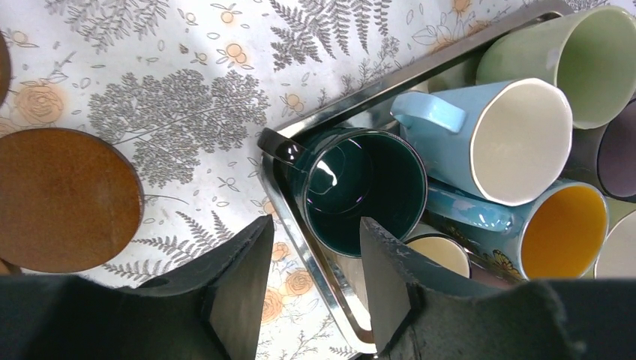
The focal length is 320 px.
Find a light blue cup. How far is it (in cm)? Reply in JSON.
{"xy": [487, 131], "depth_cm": 20.7}
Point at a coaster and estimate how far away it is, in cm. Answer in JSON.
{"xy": [71, 208], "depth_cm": 23.5}
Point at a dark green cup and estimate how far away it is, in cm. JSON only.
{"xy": [354, 174], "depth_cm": 28.4}
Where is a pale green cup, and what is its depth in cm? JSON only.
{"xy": [575, 50], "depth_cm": 28.5}
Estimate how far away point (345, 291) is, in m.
0.327
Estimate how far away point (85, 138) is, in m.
0.228
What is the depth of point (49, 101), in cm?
22.7
